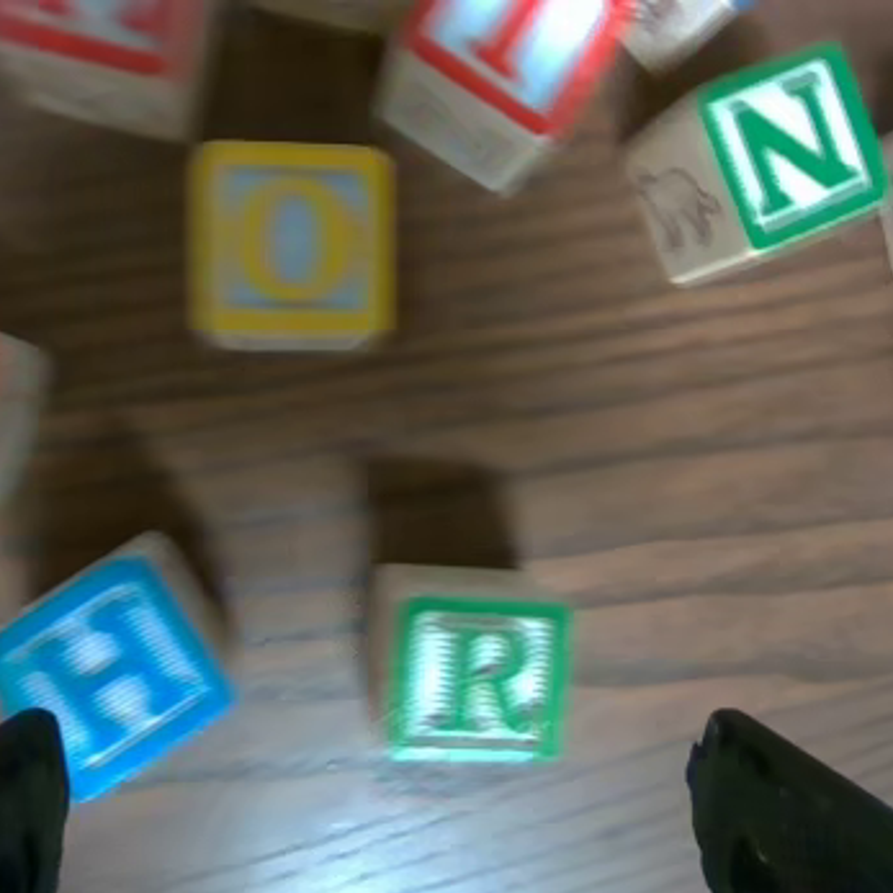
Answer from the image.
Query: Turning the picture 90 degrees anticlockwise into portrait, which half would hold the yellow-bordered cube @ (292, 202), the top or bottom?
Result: bottom
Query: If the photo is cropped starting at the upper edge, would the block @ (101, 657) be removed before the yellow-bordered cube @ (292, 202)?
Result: no
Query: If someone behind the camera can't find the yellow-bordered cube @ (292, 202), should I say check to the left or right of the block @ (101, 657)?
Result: right
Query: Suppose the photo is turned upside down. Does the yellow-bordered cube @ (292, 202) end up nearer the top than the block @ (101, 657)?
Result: no
